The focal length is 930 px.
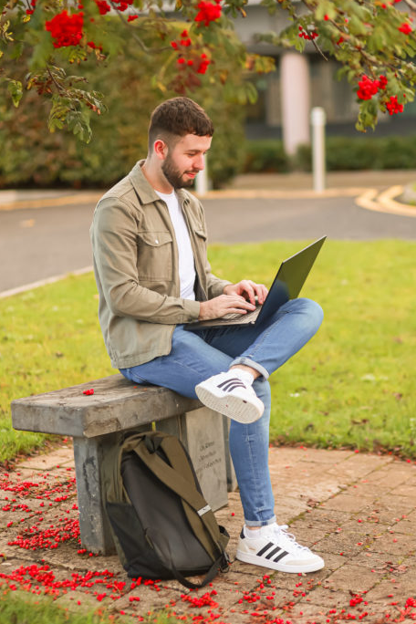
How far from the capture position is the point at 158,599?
326 cm

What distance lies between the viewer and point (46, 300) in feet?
27.1

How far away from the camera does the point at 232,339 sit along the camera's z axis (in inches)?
161

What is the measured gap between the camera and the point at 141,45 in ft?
13.2

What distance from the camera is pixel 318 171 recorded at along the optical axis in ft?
59.7

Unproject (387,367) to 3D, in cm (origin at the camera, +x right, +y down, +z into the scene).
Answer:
(125, 39, 653)

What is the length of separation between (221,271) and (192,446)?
5056 mm

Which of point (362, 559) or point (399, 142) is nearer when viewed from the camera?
point (362, 559)

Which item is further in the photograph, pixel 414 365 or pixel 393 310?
pixel 393 310

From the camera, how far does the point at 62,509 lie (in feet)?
13.8

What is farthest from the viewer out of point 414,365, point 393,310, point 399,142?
point 399,142

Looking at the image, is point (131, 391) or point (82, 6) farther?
point (131, 391)

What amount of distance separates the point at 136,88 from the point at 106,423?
1505cm

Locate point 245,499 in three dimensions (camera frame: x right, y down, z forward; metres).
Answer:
(0.15, 0.74, 3.67)

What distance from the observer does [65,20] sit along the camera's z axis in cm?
259

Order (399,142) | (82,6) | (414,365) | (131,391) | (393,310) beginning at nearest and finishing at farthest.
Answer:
(82,6) < (131,391) < (414,365) < (393,310) < (399,142)

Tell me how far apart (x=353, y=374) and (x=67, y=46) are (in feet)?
13.0

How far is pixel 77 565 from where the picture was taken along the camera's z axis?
11.7 ft

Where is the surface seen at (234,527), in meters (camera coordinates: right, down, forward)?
(0.12, 0.93, 4.02)

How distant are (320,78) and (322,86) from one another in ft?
0.79

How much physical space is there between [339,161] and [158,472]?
2319cm

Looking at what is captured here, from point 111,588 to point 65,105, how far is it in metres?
1.83

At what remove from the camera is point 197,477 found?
3979mm
